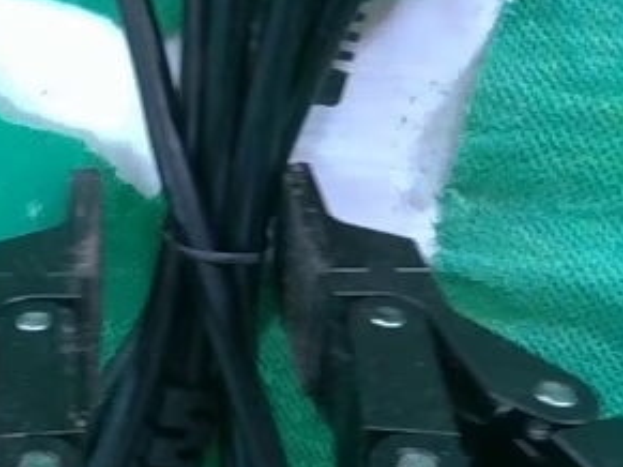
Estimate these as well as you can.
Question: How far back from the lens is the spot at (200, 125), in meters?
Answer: 0.145m

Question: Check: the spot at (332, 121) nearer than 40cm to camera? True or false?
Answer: true

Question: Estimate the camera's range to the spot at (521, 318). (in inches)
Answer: 6.7in

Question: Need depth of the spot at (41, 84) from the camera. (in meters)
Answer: 0.167m

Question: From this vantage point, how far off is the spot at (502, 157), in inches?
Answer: 6.5in

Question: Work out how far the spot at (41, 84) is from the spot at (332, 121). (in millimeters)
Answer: 54mm

